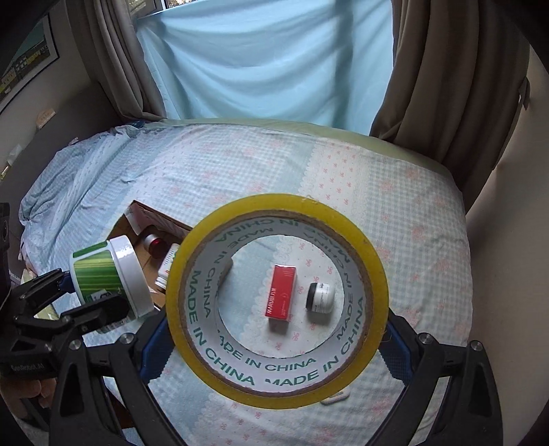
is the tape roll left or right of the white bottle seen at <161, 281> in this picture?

right

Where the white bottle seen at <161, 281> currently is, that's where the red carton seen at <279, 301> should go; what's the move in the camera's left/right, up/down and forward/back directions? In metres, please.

left 0.255, up 0.018, forward 0.038

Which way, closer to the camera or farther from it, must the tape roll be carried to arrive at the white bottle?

farther

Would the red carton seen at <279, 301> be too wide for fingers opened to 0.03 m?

yes

